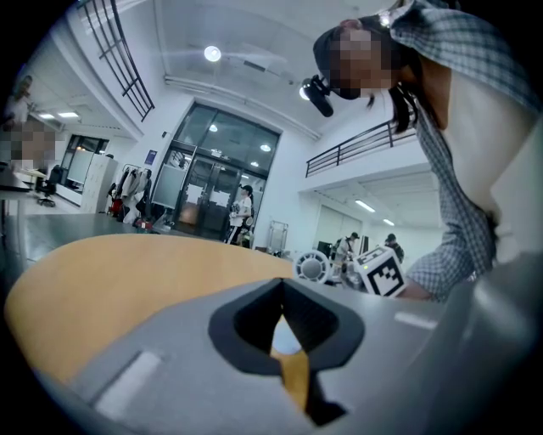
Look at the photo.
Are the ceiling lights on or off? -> The ceiling lights are on.
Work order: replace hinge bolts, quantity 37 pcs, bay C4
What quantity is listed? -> 37 pcs
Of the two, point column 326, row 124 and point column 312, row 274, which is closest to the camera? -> Point column 312, row 274.
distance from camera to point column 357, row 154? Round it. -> 7 ft.
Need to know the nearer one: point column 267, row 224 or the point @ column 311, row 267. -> The point @ column 311, row 267.
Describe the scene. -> A fisheye view shows a bright, high-ceilinged indoor space with white walls and railings on an upper level. A person in a checked shirt leans in on the right, next to a device with a black-and-white marker, and dark gripper jaws are in the foreground. Other people are farther back, near a tall glass entrance and under the balcony.
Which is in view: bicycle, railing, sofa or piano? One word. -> Railing
